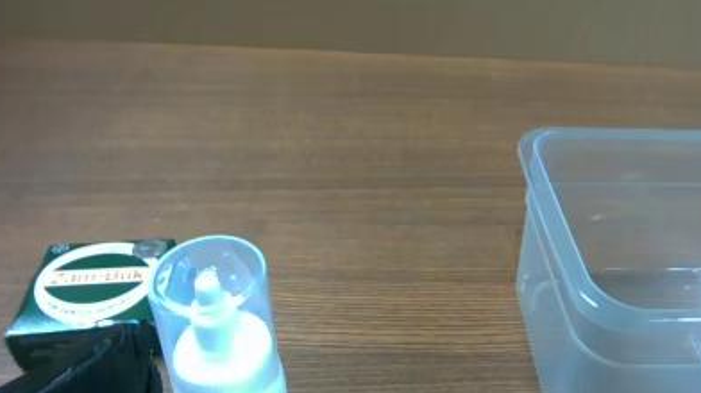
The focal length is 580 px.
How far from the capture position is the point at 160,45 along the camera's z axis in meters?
0.616

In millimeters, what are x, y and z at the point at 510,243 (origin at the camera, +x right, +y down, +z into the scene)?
(103, 31, 367)

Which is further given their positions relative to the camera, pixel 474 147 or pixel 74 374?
pixel 474 147

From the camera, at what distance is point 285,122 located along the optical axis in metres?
0.493

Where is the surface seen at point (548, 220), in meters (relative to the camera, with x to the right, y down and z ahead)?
(0.086, 0.011, 0.244)

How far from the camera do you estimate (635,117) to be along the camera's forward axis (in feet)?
1.639

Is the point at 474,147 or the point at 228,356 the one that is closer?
the point at 228,356

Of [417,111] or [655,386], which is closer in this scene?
[655,386]

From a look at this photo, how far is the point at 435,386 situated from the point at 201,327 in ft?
0.535

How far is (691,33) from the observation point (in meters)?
0.562

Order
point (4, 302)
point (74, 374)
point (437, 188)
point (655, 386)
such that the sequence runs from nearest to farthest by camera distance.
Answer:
point (74, 374), point (655, 386), point (4, 302), point (437, 188)

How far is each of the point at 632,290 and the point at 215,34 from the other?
47.0cm

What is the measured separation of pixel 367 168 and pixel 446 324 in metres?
0.155

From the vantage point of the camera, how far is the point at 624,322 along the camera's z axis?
209 millimetres

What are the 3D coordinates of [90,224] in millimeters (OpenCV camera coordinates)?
(-161, 16, 394)

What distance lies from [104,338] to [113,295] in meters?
0.229

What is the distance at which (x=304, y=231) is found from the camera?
0.382m

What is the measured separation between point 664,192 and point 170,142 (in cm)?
35.7

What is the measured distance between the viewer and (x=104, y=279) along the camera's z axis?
1.030 ft

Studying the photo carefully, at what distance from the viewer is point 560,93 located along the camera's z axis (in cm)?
53.6

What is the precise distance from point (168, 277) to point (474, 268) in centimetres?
22.3

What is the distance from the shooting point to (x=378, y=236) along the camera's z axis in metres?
0.377

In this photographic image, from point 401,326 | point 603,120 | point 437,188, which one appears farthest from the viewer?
point 603,120
